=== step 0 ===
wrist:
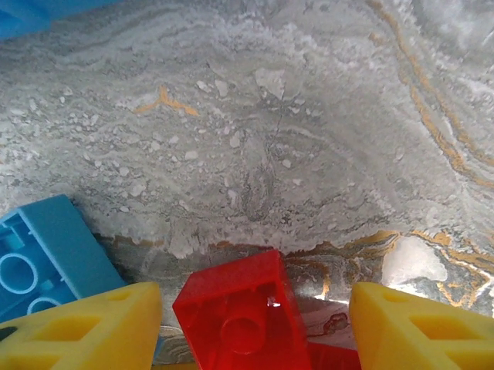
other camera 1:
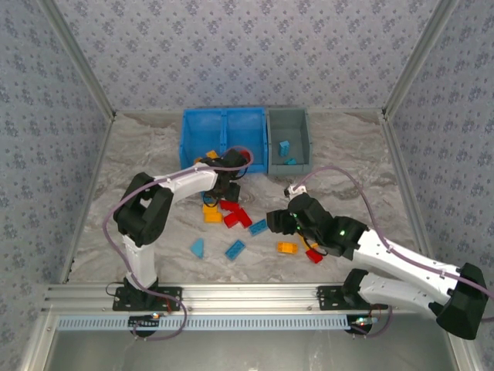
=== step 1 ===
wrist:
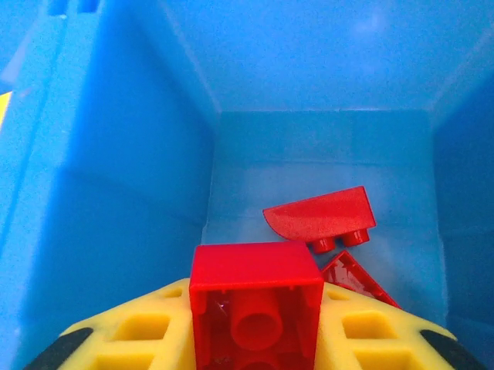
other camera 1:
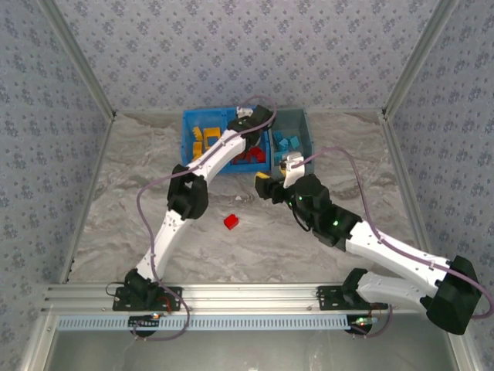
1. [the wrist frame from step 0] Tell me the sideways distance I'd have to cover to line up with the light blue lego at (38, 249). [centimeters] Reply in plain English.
For the light blue lego at (38, 249): 6.4 centimeters to the left.
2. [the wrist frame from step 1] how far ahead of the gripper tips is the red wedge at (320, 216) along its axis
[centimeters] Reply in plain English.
4.8 centimeters or so.
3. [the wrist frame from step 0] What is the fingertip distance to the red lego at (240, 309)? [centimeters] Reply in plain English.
About 0.7 centimeters.
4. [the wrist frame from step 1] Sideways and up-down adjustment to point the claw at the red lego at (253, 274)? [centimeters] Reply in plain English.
You'd go 0.0 centimeters to the left and 2.3 centimeters up.
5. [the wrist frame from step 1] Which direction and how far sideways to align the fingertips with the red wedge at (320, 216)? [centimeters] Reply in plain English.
Best guess: 2.9 centimeters to the right.
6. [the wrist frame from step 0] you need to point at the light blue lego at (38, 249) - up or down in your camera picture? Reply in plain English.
Direction: up.
